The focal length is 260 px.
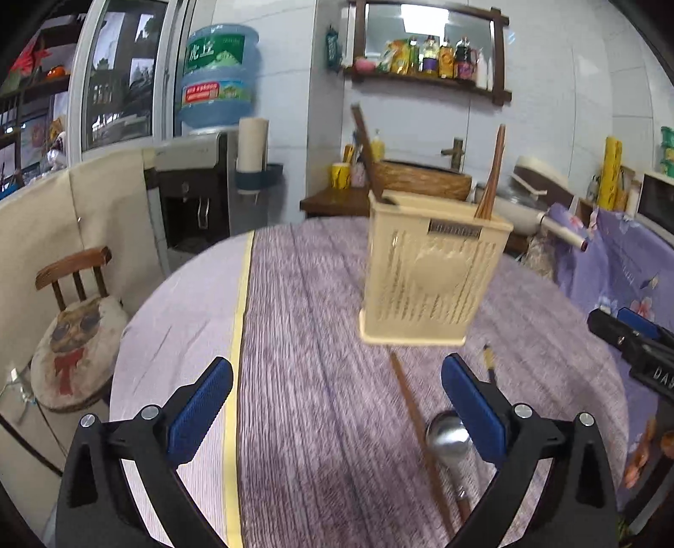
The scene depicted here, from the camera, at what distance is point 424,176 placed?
0.732 metres

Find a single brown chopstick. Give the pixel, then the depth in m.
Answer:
(419, 422), 0.193 m

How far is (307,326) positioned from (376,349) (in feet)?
0.281

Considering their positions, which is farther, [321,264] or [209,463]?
[321,264]

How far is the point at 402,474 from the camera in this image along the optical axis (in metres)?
0.151

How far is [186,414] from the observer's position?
64mm

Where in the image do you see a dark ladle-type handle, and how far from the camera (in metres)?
(366, 151), 0.236 metres

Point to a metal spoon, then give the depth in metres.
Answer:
(448, 436), 0.163 metres

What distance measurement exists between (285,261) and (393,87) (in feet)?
3.418

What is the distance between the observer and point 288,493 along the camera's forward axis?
0.135m

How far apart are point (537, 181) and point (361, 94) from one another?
0.856m

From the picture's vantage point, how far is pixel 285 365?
0.247 meters

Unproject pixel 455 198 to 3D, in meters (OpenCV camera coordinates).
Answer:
(0.394, -0.253, 0.781)

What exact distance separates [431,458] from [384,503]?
5.4 cm

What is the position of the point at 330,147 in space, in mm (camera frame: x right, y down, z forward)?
(-29, -543, 1030)

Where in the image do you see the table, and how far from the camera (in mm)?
[319,381], 234 mm

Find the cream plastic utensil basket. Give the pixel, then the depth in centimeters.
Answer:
(426, 278), 23.9 centimeters

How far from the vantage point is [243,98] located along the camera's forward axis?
26.51 inches

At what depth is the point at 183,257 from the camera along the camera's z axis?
0.834m

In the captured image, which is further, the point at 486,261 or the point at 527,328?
the point at 527,328

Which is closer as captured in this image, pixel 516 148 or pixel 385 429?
pixel 385 429

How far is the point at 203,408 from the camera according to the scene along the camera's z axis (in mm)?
75
